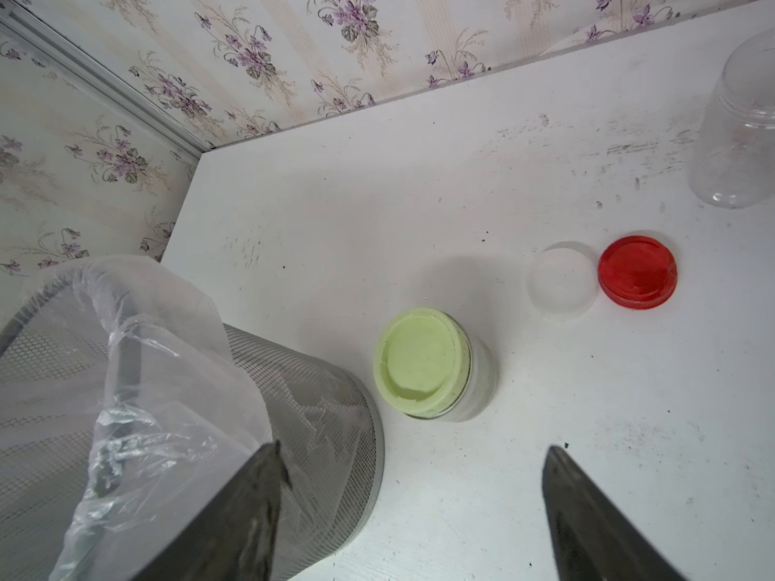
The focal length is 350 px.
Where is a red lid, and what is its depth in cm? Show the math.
Pixel: (638, 271)
Endpoints: (637, 235), (637, 310)
Apparent size = 310 − 235 = 75 px
Real size ≈ 6.6 cm
Distance from the camera = focal length × real size ÷ apparent size = 350 × 6.6 ÷ 75 = 30.8 cm
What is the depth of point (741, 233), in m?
0.306
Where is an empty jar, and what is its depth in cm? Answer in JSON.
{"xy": [766, 116], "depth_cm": 23.2}
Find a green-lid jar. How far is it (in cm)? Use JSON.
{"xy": [432, 363], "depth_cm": 27.9}
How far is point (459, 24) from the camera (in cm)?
50.2
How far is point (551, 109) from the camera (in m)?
0.436
